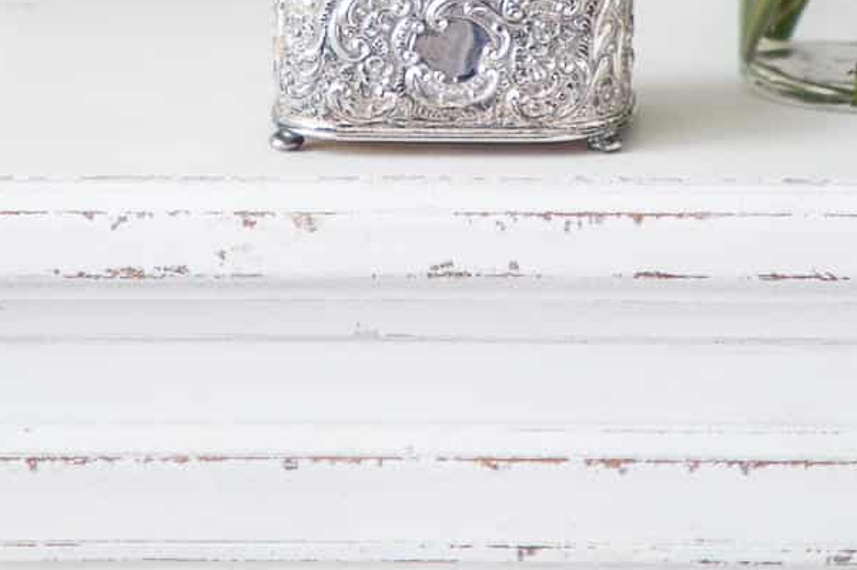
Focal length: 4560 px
From where the picture was taken, the silver trinket box is about 1.32 m away.
